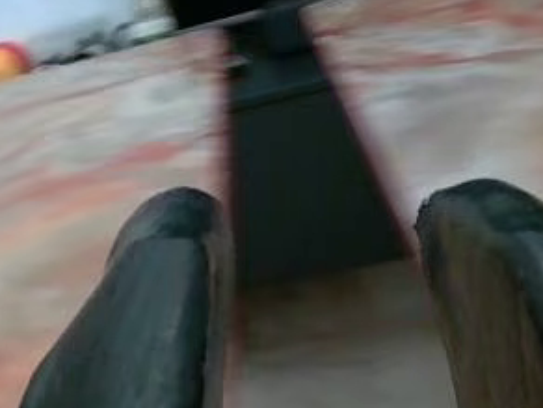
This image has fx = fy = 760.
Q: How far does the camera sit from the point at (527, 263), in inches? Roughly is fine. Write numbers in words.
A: three inches
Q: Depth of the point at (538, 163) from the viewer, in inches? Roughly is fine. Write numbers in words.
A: seventeen inches
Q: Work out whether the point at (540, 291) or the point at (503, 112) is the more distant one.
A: the point at (503, 112)
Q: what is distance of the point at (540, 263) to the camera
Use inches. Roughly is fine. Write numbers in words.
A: three inches
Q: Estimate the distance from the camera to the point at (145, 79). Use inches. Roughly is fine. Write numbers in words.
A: thirty-four inches
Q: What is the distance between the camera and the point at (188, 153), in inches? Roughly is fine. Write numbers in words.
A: twenty-three inches
